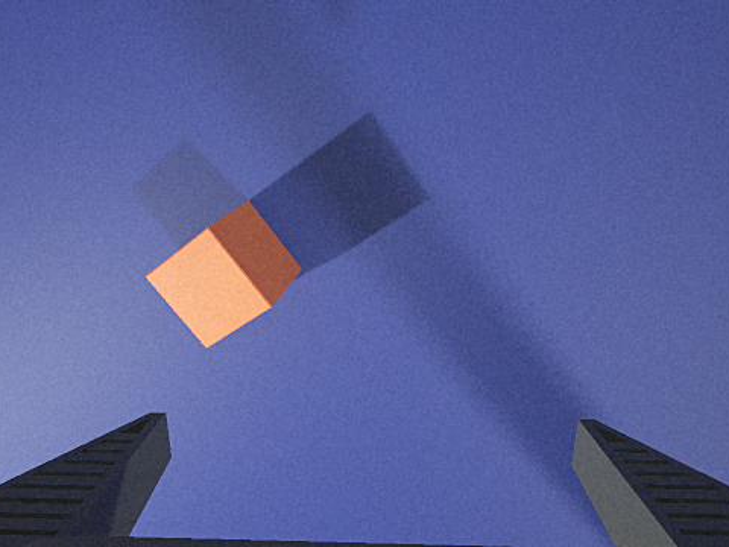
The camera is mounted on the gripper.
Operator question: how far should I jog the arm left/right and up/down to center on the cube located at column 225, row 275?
Left: 7.0cm; up: 0.5cm.
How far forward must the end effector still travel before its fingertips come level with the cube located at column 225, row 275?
12.2cm.
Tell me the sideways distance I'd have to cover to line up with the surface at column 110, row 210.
Left: 15.7cm.
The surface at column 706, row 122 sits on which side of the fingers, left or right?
Right.
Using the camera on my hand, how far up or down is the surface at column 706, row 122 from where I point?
Up: 7.7cm.
